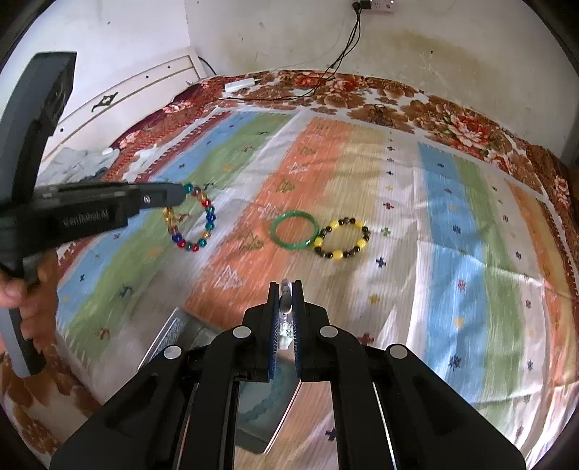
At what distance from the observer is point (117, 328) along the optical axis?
0.228m

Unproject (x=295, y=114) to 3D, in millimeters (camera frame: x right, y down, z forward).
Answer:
(21, -389, 628)

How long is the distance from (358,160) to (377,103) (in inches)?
16.24

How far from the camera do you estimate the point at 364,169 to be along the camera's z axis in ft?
1.423

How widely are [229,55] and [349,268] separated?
121.7 cm

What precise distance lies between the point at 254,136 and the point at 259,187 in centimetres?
22.1

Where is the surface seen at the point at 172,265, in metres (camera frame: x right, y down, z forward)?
(-0.175, 0.043, 0.301)

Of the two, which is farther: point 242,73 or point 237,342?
point 242,73

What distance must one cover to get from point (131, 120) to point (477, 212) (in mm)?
1243

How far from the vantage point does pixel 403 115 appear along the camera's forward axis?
0.614m

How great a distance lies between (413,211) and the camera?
35.1cm

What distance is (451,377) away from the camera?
0.587ft

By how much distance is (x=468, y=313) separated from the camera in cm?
22.6

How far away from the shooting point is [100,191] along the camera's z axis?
8.2 centimetres

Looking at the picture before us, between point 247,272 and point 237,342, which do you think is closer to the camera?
point 237,342

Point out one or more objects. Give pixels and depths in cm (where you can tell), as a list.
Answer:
- green bangle [295,230]
- tin [174,336]: 19.1 cm
- yellow-and-black bead bracelet [342,239]

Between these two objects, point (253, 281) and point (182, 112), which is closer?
point (253, 281)

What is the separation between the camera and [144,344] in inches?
8.68
